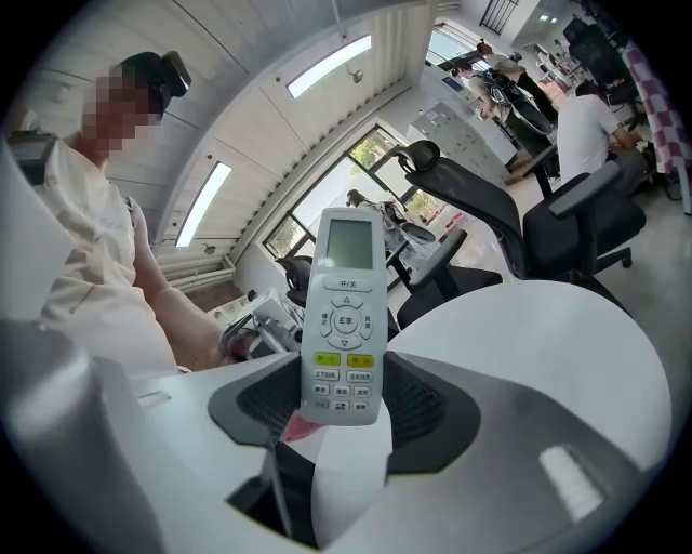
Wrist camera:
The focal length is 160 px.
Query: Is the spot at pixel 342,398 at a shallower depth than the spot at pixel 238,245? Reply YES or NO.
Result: YES
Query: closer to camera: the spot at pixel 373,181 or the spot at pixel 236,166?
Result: the spot at pixel 236,166
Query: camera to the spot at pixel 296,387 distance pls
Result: 82 millimetres
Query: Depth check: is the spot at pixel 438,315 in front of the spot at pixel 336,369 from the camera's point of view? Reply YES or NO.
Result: NO
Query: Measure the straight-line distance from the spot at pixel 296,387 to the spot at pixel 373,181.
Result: 3518 millimetres
